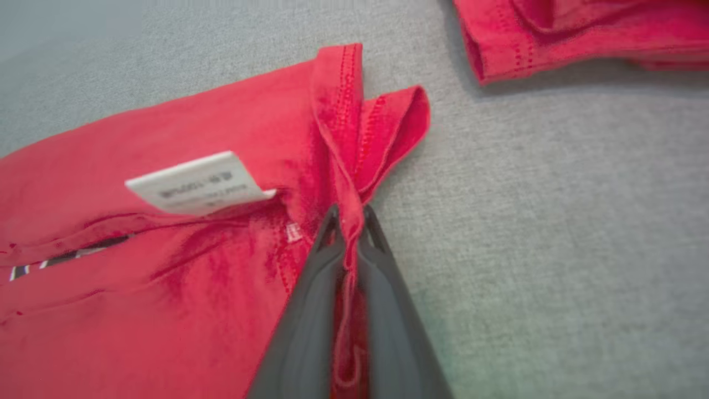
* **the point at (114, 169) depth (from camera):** 12.7cm
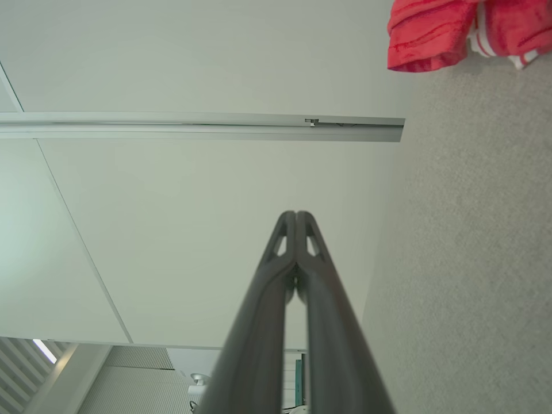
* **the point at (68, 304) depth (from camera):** 119.7cm
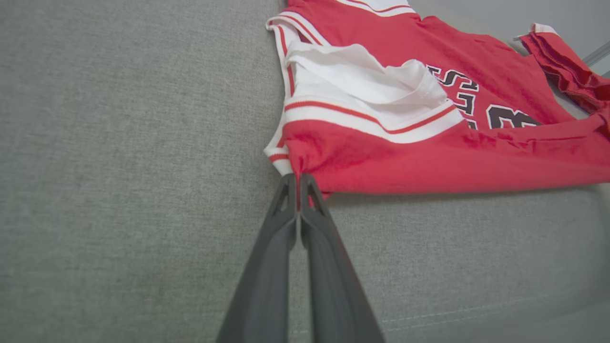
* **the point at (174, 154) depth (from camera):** 13.6cm
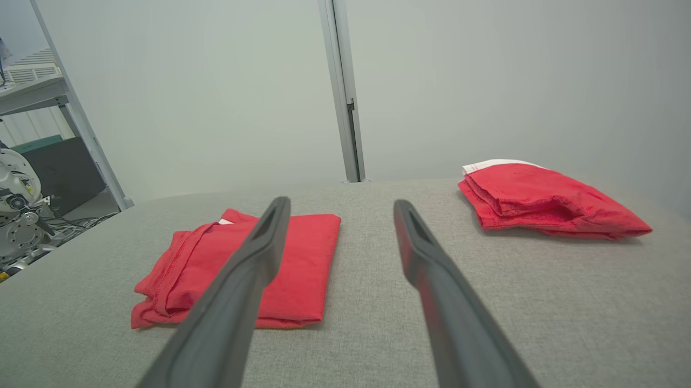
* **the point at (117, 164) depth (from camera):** 108.0cm
